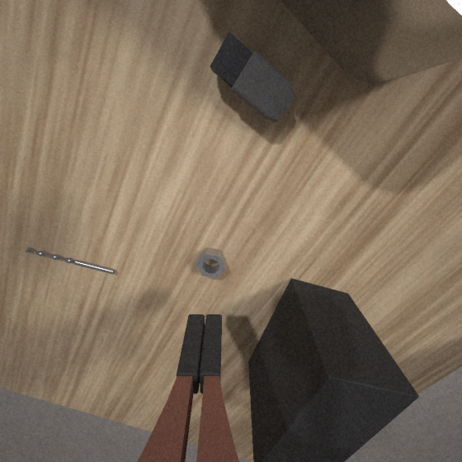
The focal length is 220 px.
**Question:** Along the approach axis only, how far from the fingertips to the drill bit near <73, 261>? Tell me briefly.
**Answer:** Approx. 54 mm.

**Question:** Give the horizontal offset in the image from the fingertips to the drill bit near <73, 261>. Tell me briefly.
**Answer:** Close to 107 mm left.

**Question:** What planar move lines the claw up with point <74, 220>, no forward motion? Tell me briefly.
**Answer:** 98 mm left and 41 mm up to line up with point <74, 220>.

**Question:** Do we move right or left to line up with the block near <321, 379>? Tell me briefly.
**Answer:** Should be right.

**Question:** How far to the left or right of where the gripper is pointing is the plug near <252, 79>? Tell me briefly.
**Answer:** Something like 26 mm right.

